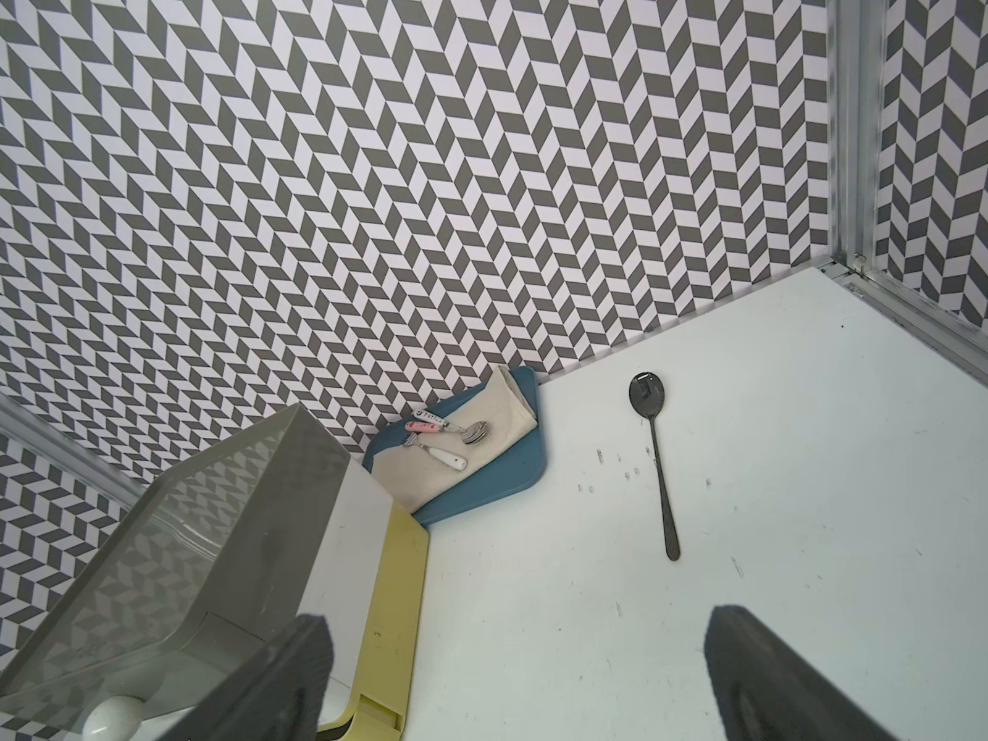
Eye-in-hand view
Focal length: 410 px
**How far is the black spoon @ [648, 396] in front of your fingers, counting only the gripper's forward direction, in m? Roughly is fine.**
Estimated 0.35m.

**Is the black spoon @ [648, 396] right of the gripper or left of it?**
I'd say right.

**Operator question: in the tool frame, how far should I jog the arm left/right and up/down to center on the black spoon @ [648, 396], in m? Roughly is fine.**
The gripper should go 0.17m to the right and 0.13m down.

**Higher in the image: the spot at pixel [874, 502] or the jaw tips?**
The spot at pixel [874, 502] is higher in the image.

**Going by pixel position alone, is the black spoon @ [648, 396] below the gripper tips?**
No.

